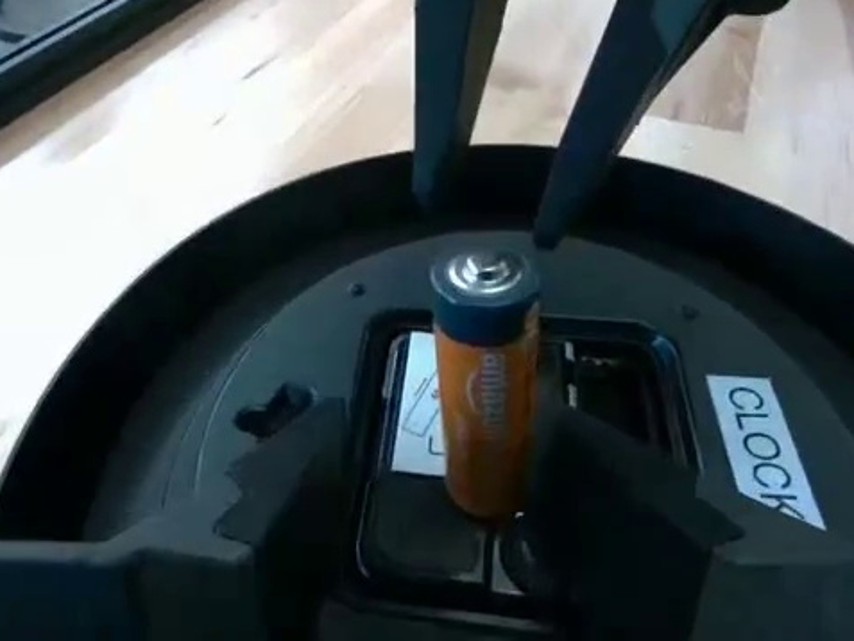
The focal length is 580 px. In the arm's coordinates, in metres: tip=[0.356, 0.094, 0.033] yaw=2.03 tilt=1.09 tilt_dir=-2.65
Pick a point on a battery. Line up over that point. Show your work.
Battery: pixel (486, 282)
Where the gripper would land: (439, 425)
Error right in the image ≈ 0.006 m
Error up in the image ≈ -0.006 m, ignoring height (the point only appears above the landing spot because of the viewpoint)
Image right, in the arm's axes = (cos(yaw), sin(yaw)) = (cos(2.03), sin(2.03)) = (-0.443, 0.896)
Image up, in the arm's axes = (-sin(yaw), cos(yaw)) = (-0.896, -0.443)
Move = error right * image right + error up * image up = 0.006 * (-0.443, 0.896) + (-0.006) * (-0.896, -0.443) = (0.003, 0.008) m
Target = tip + move = (0.356, 0.094) + (0.003, 0.008) = (0.359, 0.102) m
Distance to move = sqrt(0.003^2 + 0.008^2) = 0.009 m
Lined up to begin with (within 0.02 m)? 0.009 < 0.02, so yes
